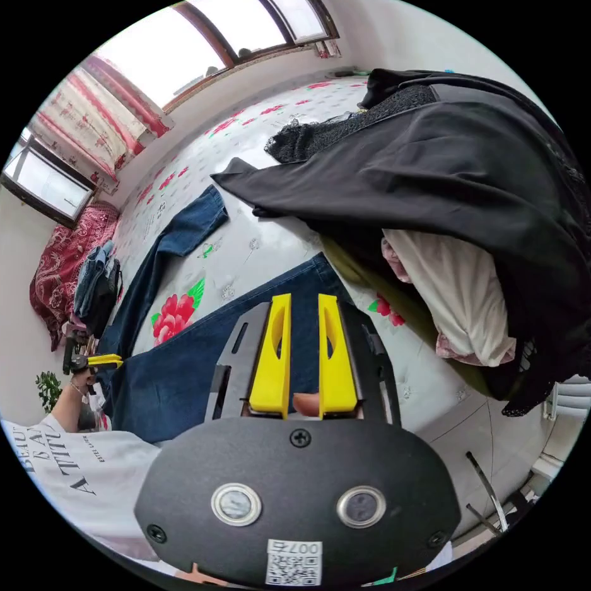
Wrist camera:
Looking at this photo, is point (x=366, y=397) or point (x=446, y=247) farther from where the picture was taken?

point (x=446, y=247)

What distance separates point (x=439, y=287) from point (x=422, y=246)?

0.045m

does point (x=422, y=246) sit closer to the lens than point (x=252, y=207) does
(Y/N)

Y

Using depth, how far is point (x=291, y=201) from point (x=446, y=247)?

0.251m

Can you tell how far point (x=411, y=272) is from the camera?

0.168m

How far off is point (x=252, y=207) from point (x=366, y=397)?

0.444m

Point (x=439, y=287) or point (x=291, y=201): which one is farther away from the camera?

point (x=291, y=201)

